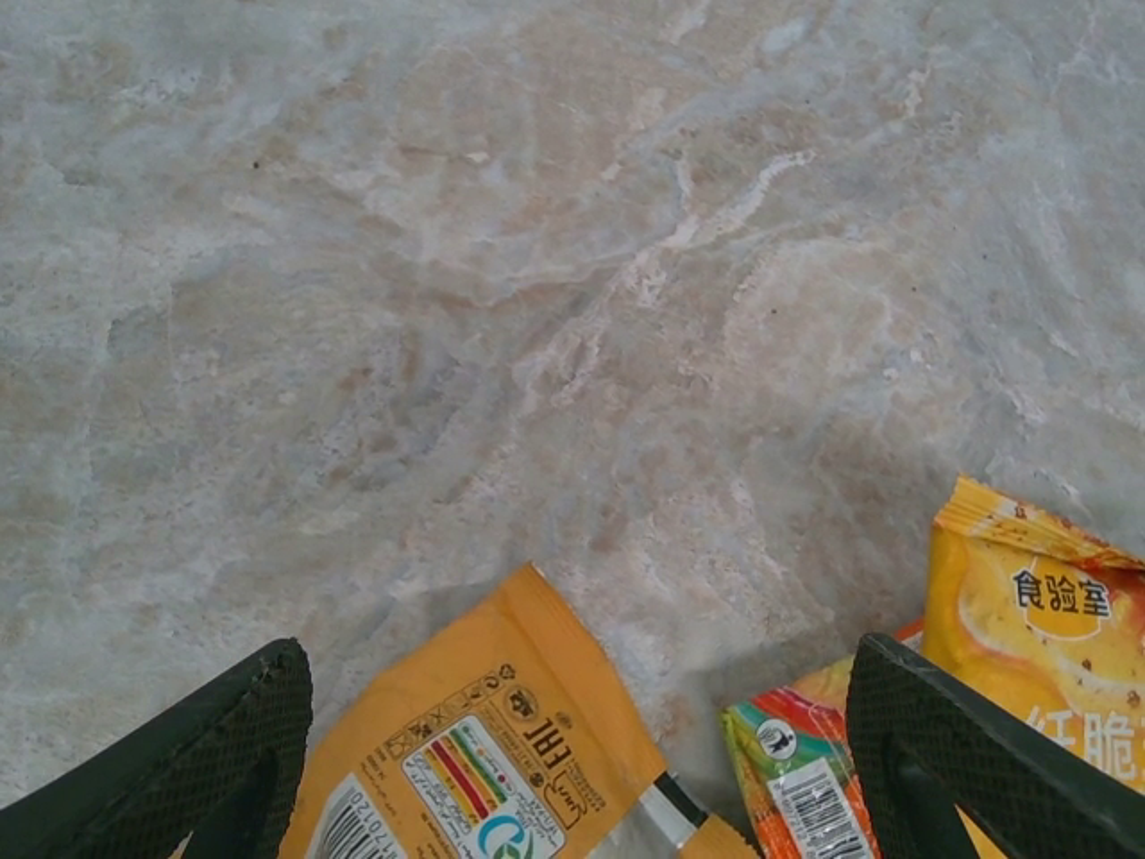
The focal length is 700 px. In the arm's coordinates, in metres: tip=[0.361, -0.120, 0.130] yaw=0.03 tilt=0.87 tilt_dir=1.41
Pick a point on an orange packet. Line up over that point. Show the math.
Orange packet: pixel (1034, 603)
Spot straight below the gripper: (499, 690)
Offset right in the image: about 0.137 m
Offset up in the image: about 0.020 m
Image right, in the arm's axes = (cos(yaw), sin(yaw)) = (cos(0.03), sin(0.03)) = (1.000, 0.030)
Image up, in the arm's axes = (-sin(yaw), cos(yaw)) = (-0.030, 1.000)
Move = offset right * image right + offset up * image up = 0.137 * (1.000, 0.030) + 0.020 * (-0.030, 1.000) = (0.136, 0.024) m
Target = tip + move = (0.361, -0.120) + (0.136, 0.024) = (0.497, -0.096) m
Length of the move = sqrt(0.136^2 + 0.024^2) = 0.138 m
Already lined up (within 0.02 m)? 0.138 >= 0.02, so no
